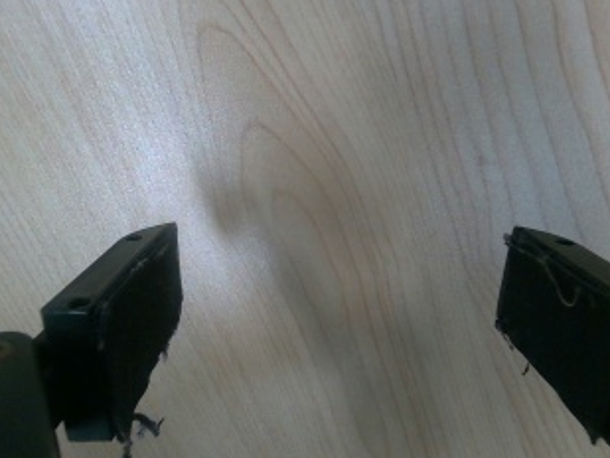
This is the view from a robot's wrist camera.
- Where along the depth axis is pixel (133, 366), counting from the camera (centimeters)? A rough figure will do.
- Somewhere near 7 cm.
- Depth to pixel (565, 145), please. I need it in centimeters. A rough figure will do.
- 13 cm from the camera.
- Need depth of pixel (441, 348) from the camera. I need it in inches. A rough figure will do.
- About 6 in from the camera.
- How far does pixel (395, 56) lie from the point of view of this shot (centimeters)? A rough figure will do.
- Around 12 cm.
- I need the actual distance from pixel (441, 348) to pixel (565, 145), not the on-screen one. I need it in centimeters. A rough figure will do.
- It's about 7 cm.
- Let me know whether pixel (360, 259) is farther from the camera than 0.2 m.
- No
